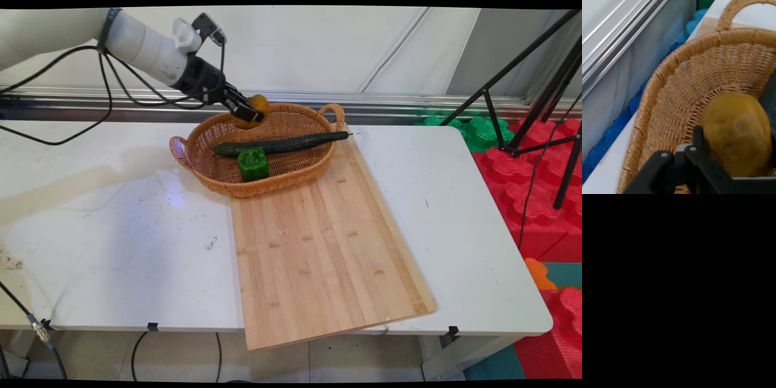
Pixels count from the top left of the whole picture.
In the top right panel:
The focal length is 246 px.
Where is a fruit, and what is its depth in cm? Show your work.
Location: (737, 135)
Edge pixels: (704, 137), (770, 131)
Span in pixels = √((770 − 704)² + (137 − 131)²) = 66 px
True span ≈ 4.2 cm
Distance = focal length × true span / span in pixels = 246 × 4.2 / 66 = 15.7 cm
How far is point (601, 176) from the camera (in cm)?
31.6
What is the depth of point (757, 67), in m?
0.37
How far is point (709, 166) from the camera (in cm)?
11.1
